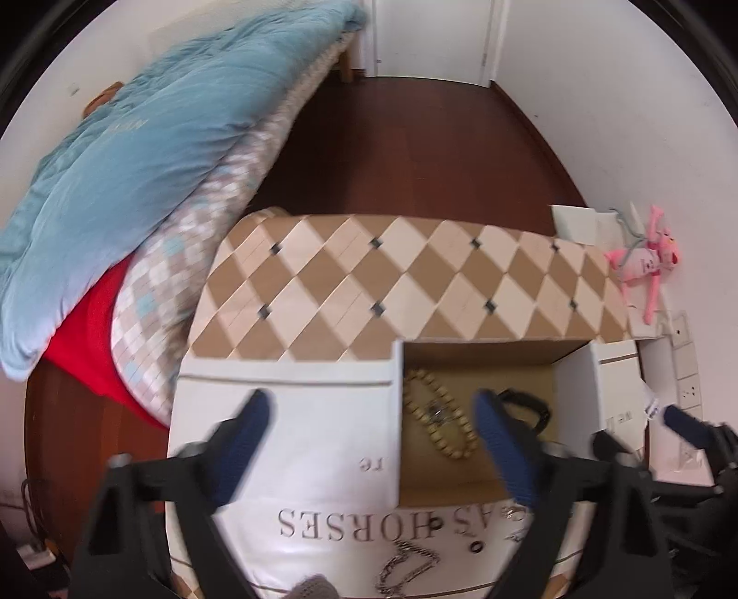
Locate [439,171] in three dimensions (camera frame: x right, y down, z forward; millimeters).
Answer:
(284, -586, 1041)

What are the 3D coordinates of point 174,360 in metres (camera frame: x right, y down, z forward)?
(-0.247, 0.060, 0.290)

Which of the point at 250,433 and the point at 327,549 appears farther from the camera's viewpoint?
the point at 327,549

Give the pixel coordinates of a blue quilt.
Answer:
(116, 161)

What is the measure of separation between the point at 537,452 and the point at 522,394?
0.18m

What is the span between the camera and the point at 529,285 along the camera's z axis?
296mm

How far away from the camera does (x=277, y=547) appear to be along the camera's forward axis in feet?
0.62

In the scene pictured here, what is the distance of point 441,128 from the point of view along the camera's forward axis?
119.8 cm

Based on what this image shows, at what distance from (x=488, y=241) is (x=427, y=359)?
7.19 inches

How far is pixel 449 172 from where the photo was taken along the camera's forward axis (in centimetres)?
103.7

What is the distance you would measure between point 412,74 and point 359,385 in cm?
225.1

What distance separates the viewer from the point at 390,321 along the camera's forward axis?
11.15 inches

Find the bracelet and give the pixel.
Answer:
(438, 424)

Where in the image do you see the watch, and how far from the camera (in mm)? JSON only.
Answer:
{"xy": [531, 408], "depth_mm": 230}

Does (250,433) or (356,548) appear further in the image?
(356,548)

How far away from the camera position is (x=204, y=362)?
0.27m

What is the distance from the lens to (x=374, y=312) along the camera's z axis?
11.31 inches

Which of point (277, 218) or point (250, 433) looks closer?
point (250, 433)

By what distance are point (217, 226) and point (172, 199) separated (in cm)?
8.7

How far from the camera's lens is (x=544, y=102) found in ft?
3.17
